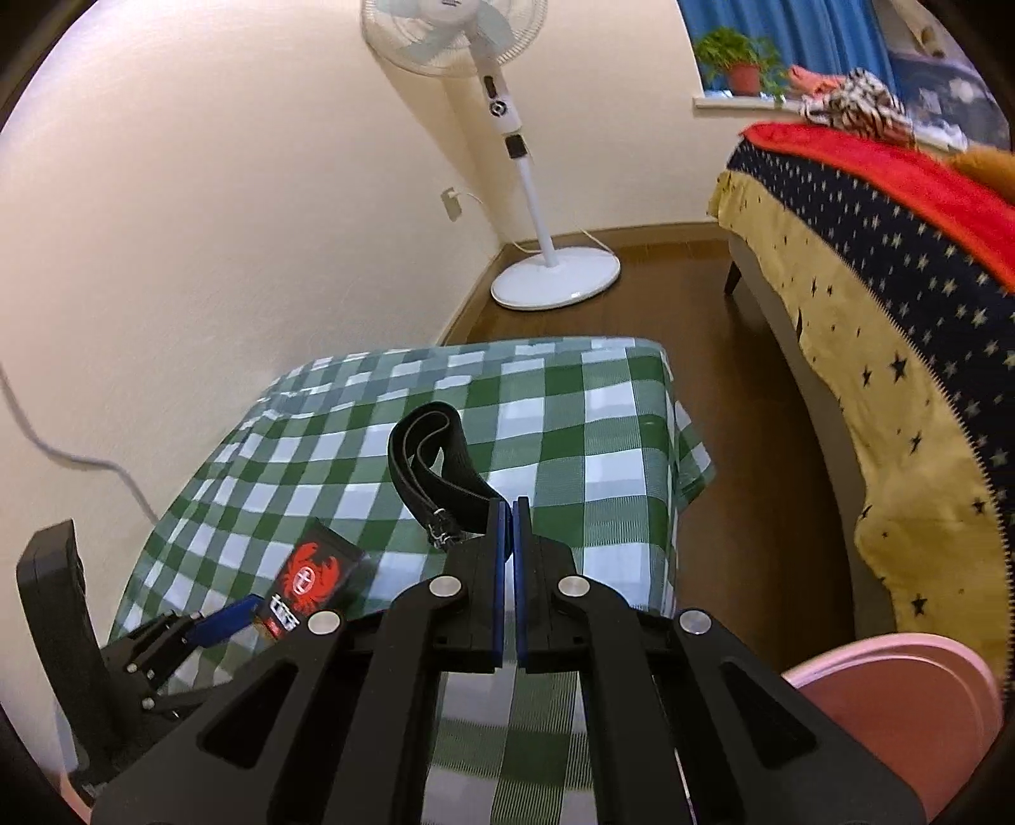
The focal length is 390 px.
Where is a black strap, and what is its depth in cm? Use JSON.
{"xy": [449, 502], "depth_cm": 13.5}
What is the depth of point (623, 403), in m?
0.240
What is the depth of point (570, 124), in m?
0.942
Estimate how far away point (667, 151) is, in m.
0.937
